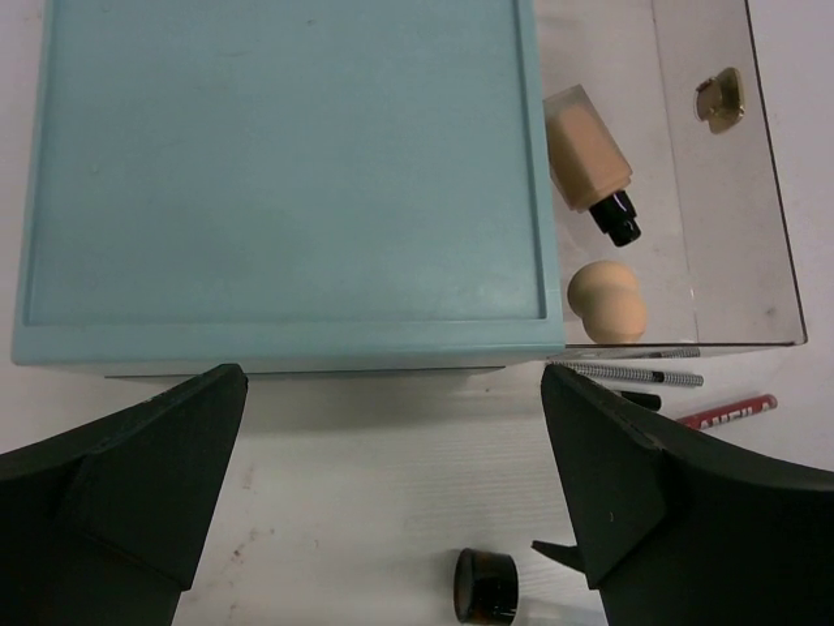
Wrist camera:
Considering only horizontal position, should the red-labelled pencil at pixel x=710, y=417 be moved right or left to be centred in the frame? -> Left.
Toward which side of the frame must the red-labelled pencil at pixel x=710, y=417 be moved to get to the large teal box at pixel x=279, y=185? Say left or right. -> Left.
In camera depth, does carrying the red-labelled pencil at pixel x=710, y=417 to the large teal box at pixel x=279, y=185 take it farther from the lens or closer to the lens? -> Closer.
